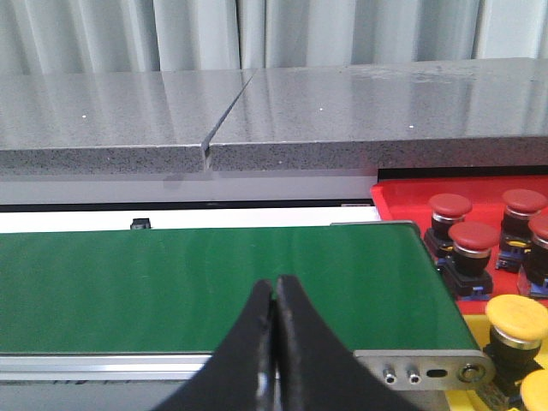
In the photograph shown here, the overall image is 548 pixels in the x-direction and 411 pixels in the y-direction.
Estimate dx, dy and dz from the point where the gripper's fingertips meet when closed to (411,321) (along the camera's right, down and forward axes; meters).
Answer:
(0.086, 0.048, 0.153)

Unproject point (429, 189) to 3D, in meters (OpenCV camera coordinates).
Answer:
(0.202, -0.008, 0.542)

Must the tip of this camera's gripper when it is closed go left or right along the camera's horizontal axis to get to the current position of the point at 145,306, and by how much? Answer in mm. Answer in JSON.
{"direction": "left", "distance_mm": 90}

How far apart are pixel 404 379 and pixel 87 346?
193mm

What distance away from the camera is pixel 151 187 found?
22.63 inches

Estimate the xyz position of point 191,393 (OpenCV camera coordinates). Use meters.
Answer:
(-0.012, 0.030, 0.065)

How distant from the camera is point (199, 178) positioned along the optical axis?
56.1 centimetres

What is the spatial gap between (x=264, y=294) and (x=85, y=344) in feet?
0.70

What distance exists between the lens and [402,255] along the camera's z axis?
0.34 metres

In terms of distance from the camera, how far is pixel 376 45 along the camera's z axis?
3.702ft

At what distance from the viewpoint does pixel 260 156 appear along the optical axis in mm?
532

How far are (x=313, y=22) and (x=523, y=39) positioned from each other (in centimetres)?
51.8

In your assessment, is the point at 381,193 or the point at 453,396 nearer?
the point at 453,396

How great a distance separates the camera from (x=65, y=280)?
0.33 m

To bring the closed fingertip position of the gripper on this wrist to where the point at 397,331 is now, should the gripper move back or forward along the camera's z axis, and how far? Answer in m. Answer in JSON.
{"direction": "forward", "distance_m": 0.145}

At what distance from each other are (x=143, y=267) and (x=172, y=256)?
25 mm

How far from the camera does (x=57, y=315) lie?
292 millimetres

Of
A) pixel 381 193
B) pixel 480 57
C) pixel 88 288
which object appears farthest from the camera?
pixel 480 57

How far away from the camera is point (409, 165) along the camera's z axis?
525 mm

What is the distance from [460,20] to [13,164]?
1.04 m

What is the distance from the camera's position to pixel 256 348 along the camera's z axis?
78 mm

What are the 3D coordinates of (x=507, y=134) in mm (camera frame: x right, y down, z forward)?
(281, -74, 508)

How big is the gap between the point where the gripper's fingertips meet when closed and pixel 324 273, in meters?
0.21

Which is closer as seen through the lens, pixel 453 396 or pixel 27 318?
pixel 453 396

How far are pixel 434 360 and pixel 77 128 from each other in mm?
569

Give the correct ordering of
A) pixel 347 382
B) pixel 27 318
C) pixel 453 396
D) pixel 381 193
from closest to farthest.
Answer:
1. pixel 347 382
2. pixel 453 396
3. pixel 27 318
4. pixel 381 193

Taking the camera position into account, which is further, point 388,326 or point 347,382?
point 388,326
